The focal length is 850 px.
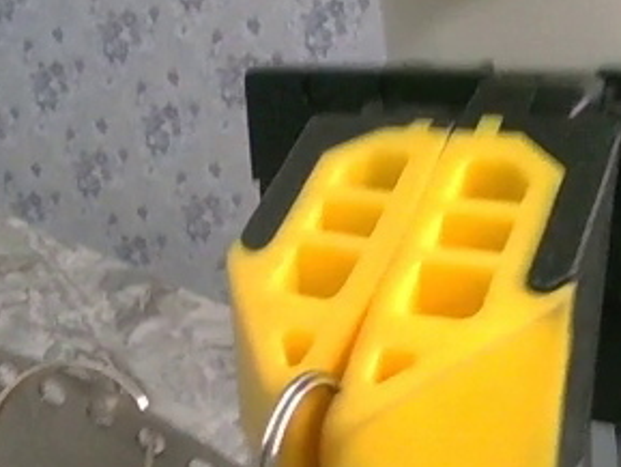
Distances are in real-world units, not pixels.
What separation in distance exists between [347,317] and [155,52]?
2.219 feet

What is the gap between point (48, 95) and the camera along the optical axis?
2.604ft

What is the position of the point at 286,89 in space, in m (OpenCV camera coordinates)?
(-0.005, -0.028, 0.172)

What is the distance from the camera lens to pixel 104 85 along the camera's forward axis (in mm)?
776

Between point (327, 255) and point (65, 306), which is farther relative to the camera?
point (65, 306)

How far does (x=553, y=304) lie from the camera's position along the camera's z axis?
0.352ft

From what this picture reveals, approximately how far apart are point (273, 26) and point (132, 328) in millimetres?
277

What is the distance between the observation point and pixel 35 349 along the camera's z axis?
56.5cm

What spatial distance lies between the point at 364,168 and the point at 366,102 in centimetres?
3.0

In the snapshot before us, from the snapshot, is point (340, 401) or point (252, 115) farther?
point (252, 115)

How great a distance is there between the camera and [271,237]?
12.8 centimetres

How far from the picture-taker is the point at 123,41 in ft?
2.491

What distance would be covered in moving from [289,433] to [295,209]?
42mm

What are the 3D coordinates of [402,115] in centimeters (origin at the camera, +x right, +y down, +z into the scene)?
(1.6, -2.1, 15.4)

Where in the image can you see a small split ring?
[273, 442]

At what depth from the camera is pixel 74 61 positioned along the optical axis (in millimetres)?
777

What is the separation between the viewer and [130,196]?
798mm

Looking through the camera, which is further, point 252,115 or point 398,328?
point 252,115
